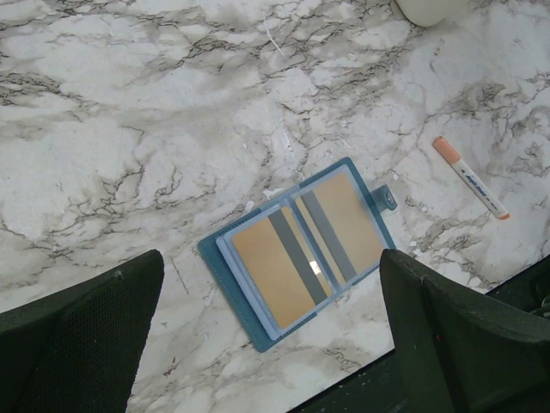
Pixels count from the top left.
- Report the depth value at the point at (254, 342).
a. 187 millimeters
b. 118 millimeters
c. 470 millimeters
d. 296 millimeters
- d
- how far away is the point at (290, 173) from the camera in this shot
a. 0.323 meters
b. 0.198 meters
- a
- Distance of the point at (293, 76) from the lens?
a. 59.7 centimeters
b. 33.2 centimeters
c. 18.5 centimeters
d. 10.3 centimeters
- b
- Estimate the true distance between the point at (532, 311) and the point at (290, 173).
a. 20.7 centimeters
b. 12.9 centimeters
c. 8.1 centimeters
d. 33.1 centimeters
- d
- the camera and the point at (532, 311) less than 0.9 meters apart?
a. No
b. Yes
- b
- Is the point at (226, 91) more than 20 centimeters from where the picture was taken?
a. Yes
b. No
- a
